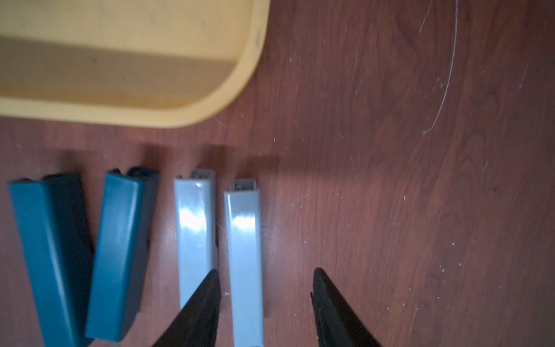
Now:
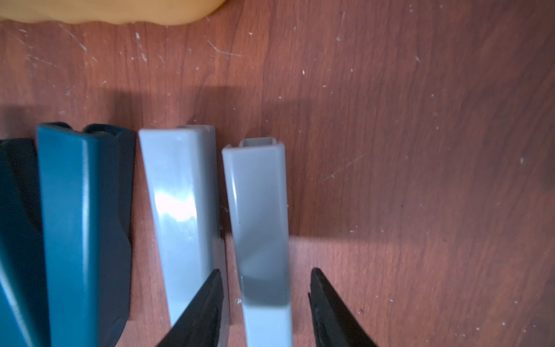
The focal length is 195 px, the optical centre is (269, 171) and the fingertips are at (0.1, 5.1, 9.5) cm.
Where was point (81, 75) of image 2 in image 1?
[124, 132]
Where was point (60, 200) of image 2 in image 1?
[113, 222]
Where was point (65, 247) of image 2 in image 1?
[111, 252]
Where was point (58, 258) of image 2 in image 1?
[105, 259]
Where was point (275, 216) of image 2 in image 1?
[254, 232]
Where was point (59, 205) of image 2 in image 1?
[112, 225]
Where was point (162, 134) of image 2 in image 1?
[188, 182]
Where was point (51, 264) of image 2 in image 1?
[98, 264]
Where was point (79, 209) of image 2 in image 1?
[125, 228]
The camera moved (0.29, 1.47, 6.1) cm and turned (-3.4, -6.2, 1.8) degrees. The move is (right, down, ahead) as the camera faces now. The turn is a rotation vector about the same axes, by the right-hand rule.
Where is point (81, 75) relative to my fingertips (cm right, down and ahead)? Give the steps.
Match in image 1: (124, 132)
Lens distortion: small
With the camera's turn undone = (124, 132) rotated by (3.4, 6.2, -1.8) degrees = (152, 127)
Shift in x = 152 − 81 = 71 px
Pixels from centre = 152 − 269 = -117 px
Depth = (focal length × move right − pixels from centre × move ahead) / shift = (195 × 0.29 − (-117) × 6.1) / 71 = (56.55 − (-713.7)) / 71 = 770.25 / 71 = 10.8 cm
Right of the camera ≈ -10.5 cm
Down from the camera ≈ -5.0 cm
From the fingertips = (right, down, depth) − fingertips = (-10.5, -5.0, 10.8) − (0.1, 5.1, 9.5) = (-10.6, -10.1, 1.3) cm
Would the fingertips close on that exact spot? no
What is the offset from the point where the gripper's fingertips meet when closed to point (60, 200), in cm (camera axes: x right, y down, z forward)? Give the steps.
Match in image 1: (113, 222)
Lens distortion: small
With the camera's turn undone = (113, 222) rotated by (3.4, 6.2, -1.8) degrees = (148, 211)
Shift in x = 148 − 60 = 88 px
Pixels from centre = 148 − 269 = -121 px
Depth = (focal length × move right − pixels from centre × move ahead) / shift = (195 × 0.29 − (-121) × 6.1) / 88 = (56.55 − (-738.1)) / 88 = 794.65 / 88 = 9.0 cm
Right of the camera = (x − centre x) × depth / focal length = (60 − 269) × 9.0 / 195 = -9.6 cm
Down from the camera = (y − centre y) × depth / focal length = (200 − 171) × 9.0 / 195 = 1.3 cm
From the fingertips = (right, down, depth) − fingertips = (-9.6, 1.3, 9.0) − (0.1, 5.1, 9.5) = (-9.7, -3.8, -0.5) cm
Would the fingertips close on that exact spot? no
